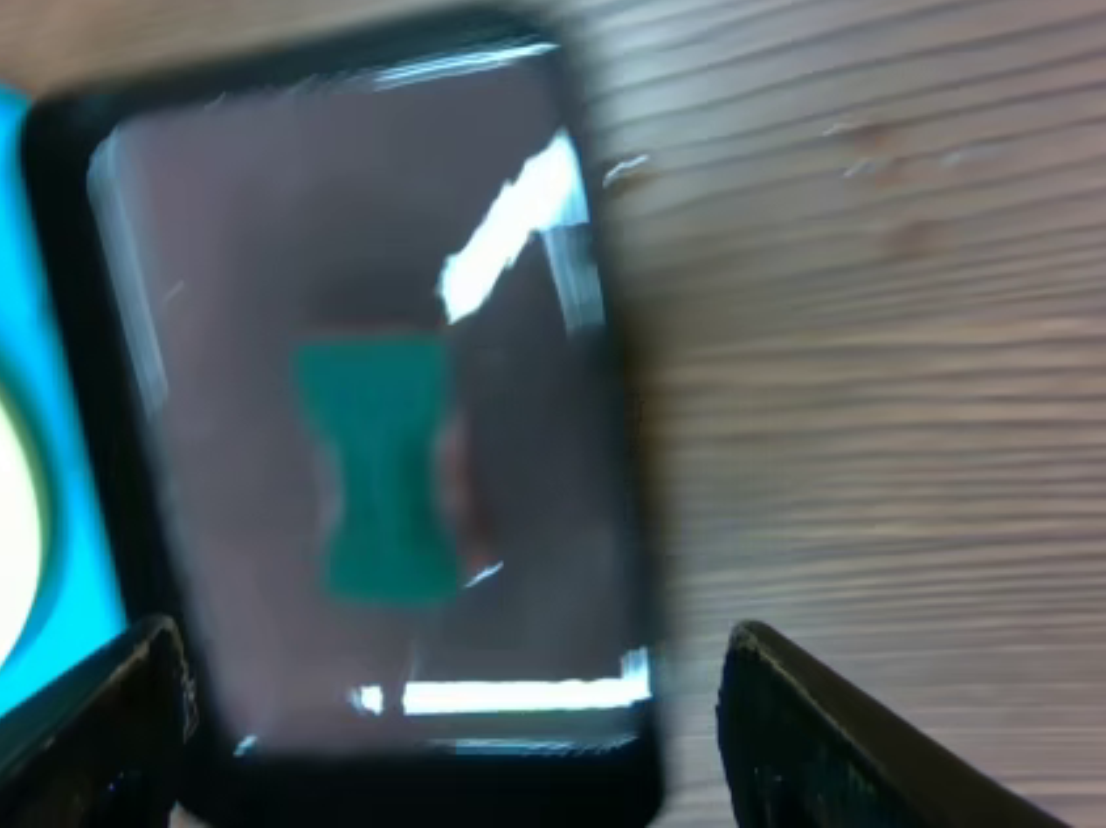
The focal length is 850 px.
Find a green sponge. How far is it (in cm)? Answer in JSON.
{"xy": [370, 378], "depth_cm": 30.4}
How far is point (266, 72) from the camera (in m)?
0.29
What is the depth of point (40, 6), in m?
0.30
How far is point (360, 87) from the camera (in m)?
0.28
